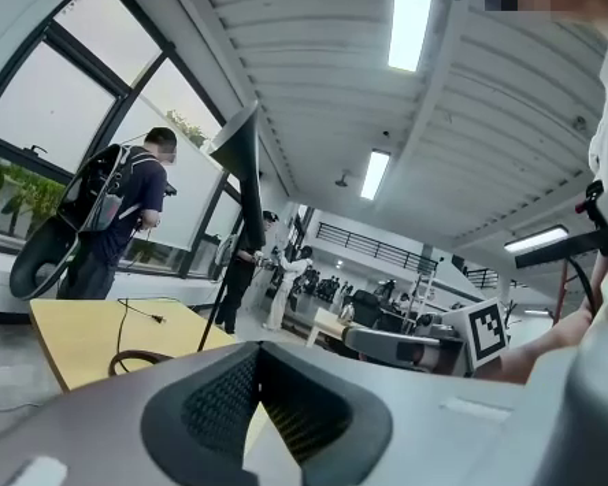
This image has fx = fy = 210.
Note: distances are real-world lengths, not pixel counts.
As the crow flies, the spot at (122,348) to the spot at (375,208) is 4.5 m.
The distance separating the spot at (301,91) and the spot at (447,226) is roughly 3.6 m.
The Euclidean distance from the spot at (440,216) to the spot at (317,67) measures 3.2 m.
